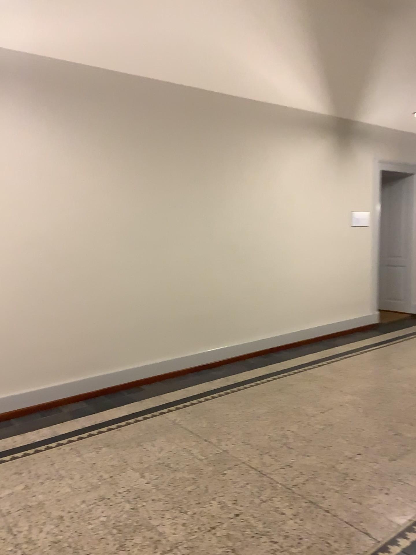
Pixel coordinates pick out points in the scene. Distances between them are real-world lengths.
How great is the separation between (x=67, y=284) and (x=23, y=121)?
1419 millimetres

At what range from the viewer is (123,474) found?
290 centimetres

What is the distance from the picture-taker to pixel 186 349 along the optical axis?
4.98 meters

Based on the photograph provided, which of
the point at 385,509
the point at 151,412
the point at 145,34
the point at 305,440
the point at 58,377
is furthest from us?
the point at 145,34

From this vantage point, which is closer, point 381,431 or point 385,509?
point 385,509

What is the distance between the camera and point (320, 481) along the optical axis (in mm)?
2799

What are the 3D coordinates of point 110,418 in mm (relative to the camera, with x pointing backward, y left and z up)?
(-3768, 788, -1199)

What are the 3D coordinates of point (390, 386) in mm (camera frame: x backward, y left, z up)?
(-4426, -1753, -1097)

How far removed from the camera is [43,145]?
3.94 meters

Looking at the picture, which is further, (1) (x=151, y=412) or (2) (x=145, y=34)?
(2) (x=145, y=34)

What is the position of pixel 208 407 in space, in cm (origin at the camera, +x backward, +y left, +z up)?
(-398, -1, -117)

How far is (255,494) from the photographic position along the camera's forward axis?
105 inches

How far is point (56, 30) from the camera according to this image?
394 centimetres

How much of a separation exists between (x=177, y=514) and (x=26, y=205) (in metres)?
2.69

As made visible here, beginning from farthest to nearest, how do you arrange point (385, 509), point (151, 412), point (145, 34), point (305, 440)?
1. point (145, 34)
2. point (151, 412)
3. point (305, 440)
4. point (385, 509)

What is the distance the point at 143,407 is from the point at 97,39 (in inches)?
130

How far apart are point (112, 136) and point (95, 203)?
660 mm

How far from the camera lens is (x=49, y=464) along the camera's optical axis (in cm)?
305

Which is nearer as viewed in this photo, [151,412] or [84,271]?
[151,412]

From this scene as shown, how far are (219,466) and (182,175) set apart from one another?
295cm

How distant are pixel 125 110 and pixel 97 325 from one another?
6.75ft

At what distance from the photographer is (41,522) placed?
2.46 meters

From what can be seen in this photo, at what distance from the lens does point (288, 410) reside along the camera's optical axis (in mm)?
3914
